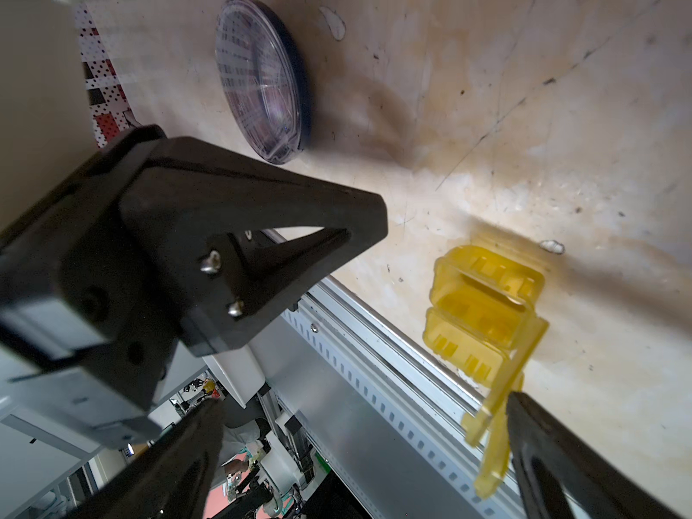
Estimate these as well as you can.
What's the range from the camera to the surface at x=201, y=92? (in cm) 25.0 cm
Which sits in front relative to the camera, the surface at x=587, y=296 or the round navy pillbox at x=262, y=80? the surface at x=587, y=296
In this photo, does the surface at x=233, y=249 lie less than 8 cm from the point the shot was taken from? no
From the camera's point of view, is the surface at x=170, y=183 more than 5 cm away? yes
